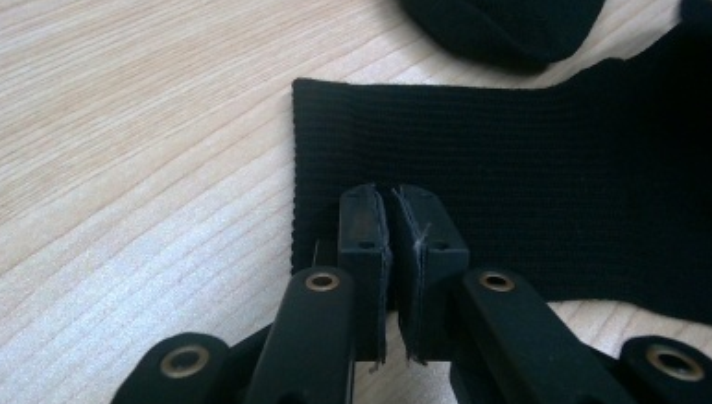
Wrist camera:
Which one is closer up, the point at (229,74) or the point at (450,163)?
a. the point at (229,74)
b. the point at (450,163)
b
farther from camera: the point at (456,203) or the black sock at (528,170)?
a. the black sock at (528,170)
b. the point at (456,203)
a
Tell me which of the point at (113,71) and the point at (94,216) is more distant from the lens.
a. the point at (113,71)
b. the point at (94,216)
a
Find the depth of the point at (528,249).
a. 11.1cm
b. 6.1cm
a
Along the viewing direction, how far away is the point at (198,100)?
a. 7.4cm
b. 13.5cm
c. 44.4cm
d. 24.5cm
b
